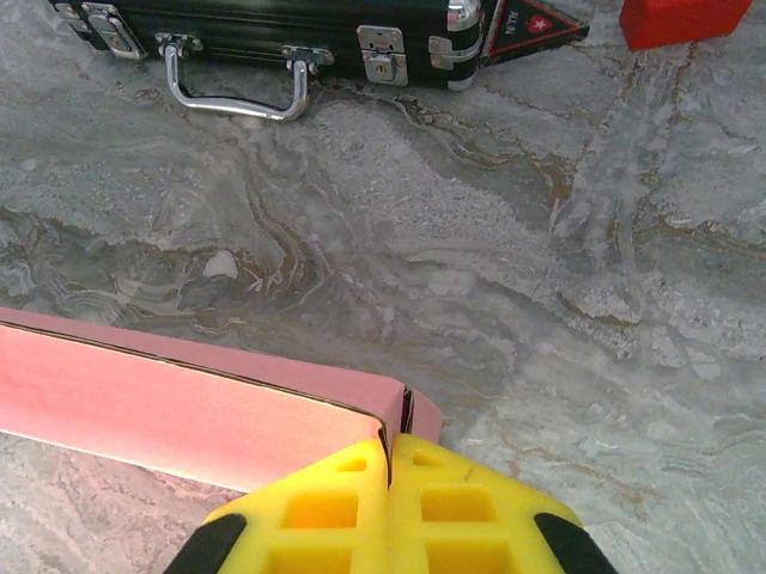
1. In its own camera frame, must the tool tip rise or drop to point straight at the metal handle?
up
2. What's the lateral misalignment of the red block relative to the jaws (inches)? Round it.
right: 6 inches
3. Tell me the sideways offset of the metal handle relative to the end effector. (Unit: inches) Round it.
left: 5 inches
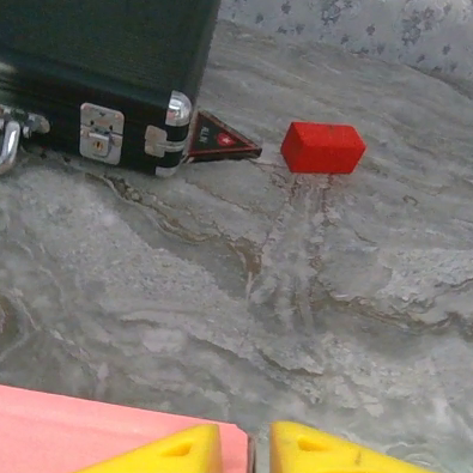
4. In its own camera frame, must the tool tip rise or drop to point straight at the black case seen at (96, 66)?
up
5. What's the lateral misalignment of the red block relative to the jaws (inches)? Round it.
right: 2 inches
6. Tell me the sideways offset of the black case relative to the end effector. (Unit: inches) Round it.
left: 3 inches
